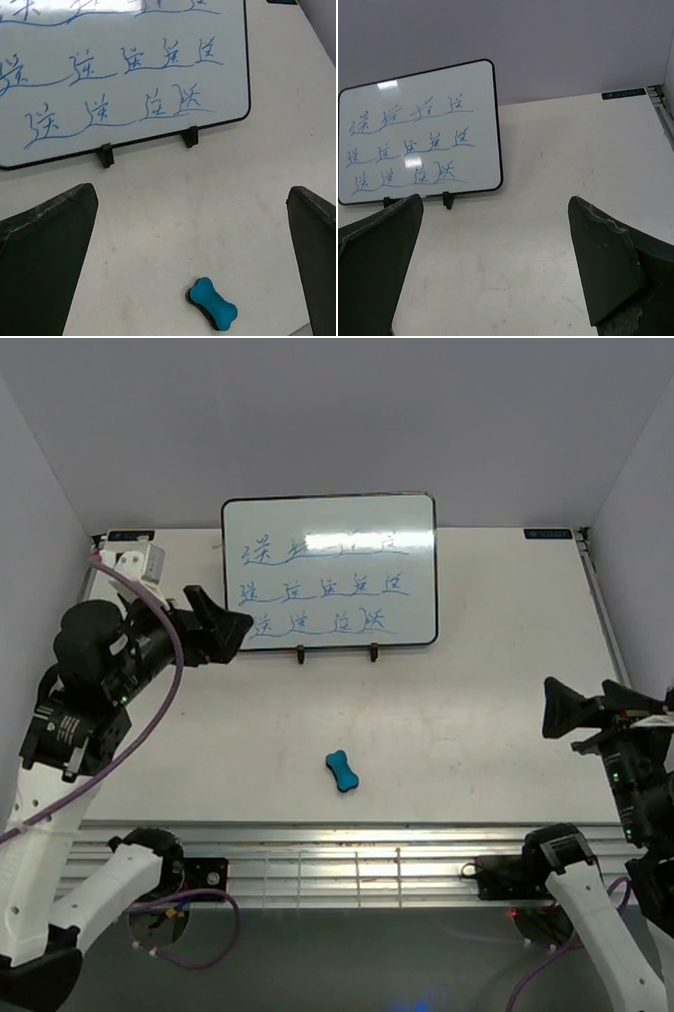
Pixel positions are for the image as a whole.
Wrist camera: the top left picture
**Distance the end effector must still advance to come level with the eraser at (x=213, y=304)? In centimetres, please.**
6.1 centimetres

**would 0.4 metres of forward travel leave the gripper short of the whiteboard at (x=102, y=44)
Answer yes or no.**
no

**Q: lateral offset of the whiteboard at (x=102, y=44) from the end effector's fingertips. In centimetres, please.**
13.1 centimetres to the left

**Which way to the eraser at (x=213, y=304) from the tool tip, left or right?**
right

